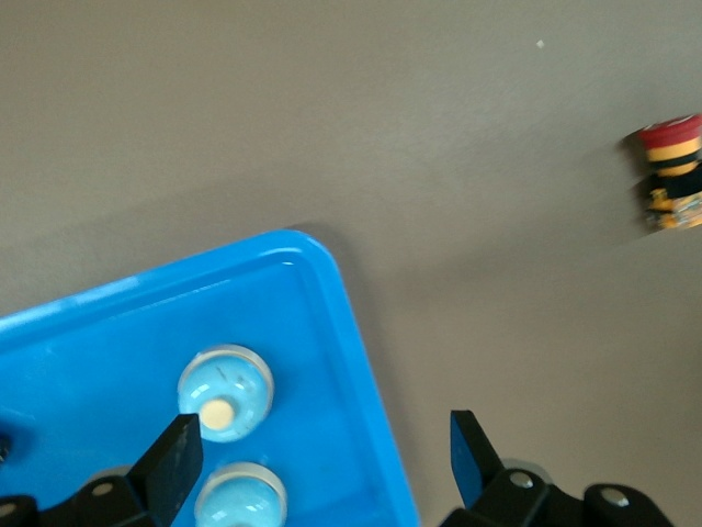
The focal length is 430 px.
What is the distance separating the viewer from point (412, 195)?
0.311m

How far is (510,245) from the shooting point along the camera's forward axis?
0.323 meters

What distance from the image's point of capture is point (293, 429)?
32.0 cm

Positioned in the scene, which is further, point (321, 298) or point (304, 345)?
point (304, 345)

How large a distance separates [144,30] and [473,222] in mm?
263

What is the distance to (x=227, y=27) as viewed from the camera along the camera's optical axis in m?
0.285

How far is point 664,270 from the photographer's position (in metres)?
0.339

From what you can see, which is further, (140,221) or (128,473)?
(140,221)

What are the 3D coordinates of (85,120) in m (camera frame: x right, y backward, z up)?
(-0.180, -0.282, 0.097)

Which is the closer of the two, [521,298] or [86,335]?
[86,335]

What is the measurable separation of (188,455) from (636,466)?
38.6 cm

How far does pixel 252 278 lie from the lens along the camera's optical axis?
0.994ft

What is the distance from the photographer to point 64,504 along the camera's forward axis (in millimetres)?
104

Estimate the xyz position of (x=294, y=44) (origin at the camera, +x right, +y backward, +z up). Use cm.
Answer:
(-4.0, -29.0, 15.2)

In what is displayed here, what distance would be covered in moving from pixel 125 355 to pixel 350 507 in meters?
0.206

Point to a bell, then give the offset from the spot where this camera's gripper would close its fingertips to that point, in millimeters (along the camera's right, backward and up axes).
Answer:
(225,391), offset (-73, -113, -23)

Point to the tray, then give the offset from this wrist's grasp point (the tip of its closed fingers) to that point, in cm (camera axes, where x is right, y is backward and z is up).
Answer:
(330, 318), offset (-0.4, -12.2, 2.4)

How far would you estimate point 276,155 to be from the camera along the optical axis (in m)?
0.298

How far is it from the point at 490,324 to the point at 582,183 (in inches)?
5.06
